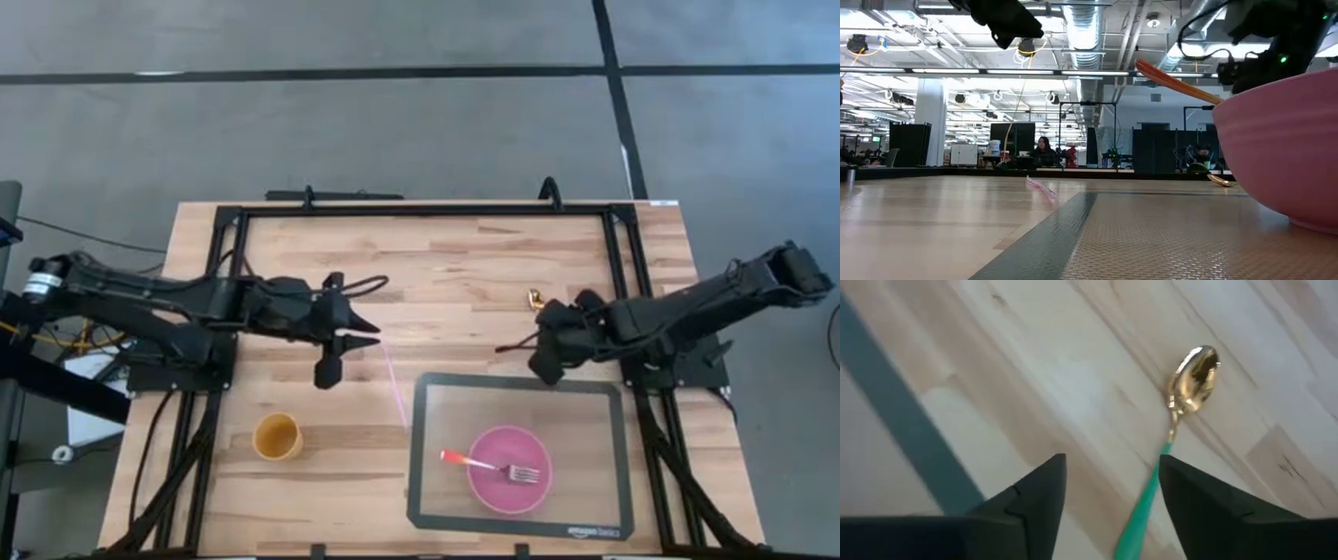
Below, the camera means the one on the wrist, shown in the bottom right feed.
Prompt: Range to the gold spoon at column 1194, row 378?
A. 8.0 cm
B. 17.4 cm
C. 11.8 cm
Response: B.

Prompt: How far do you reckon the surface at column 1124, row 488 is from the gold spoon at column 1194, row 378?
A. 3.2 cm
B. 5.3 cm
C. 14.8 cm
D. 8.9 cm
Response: D.

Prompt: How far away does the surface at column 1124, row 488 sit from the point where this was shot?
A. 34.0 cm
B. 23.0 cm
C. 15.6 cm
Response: C.

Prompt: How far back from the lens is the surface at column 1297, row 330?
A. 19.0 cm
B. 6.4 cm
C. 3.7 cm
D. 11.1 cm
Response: A.

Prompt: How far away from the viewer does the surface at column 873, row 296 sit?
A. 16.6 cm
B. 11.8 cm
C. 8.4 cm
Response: A.

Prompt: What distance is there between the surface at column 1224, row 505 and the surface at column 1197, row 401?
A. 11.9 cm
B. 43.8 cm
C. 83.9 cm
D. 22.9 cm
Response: A.

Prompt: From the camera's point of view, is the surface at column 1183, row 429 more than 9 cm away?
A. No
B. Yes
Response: B.

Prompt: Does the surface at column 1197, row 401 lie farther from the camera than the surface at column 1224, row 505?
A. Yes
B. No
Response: A.

